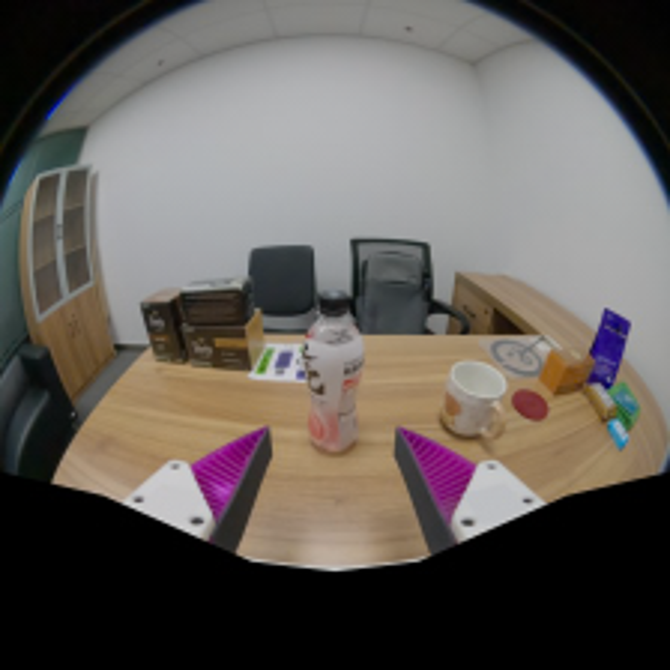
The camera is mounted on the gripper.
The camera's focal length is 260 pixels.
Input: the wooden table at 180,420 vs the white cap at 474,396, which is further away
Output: the wooden table
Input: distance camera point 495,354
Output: 21.4 in
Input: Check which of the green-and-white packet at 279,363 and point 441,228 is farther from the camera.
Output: point 441,228
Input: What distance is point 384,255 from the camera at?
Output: 44.6 in
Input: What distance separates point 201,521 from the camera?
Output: 2.4 in
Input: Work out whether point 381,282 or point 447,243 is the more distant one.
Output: point 447,243
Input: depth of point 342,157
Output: 52.4 in
